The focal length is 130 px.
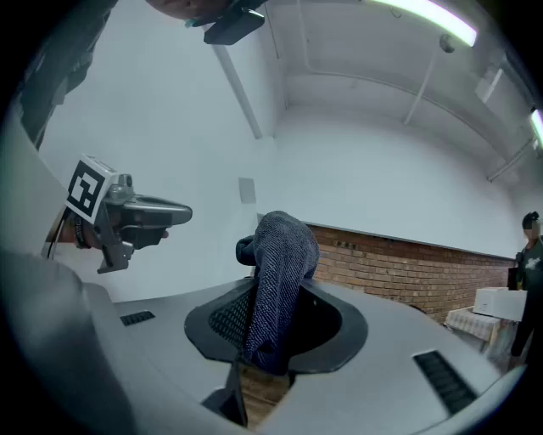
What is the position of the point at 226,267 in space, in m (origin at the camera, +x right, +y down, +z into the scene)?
(-0.401, 0.414, 0.950)

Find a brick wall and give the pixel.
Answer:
(400, 267)

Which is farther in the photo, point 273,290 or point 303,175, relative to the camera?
point 303,175

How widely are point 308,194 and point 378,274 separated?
102.4cm

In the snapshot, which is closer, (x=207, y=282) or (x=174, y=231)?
(x=174, y=231)

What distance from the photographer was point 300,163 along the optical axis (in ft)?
4.310

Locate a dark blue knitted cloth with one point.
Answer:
[282,256]

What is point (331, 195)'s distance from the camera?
1134 mm

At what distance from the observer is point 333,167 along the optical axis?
4.032ft

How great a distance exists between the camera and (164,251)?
0.505 meters

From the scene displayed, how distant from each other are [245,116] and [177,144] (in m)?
0.812

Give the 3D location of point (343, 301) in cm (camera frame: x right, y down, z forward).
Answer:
(3.9, 5.0, 6.2)

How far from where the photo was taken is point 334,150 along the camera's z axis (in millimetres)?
1304

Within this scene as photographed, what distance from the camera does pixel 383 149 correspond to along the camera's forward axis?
120.7 centimetres

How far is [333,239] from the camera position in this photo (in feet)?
3.762

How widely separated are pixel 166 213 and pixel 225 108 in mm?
1088

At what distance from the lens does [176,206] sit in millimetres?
160

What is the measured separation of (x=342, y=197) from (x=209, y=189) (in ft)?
3.624
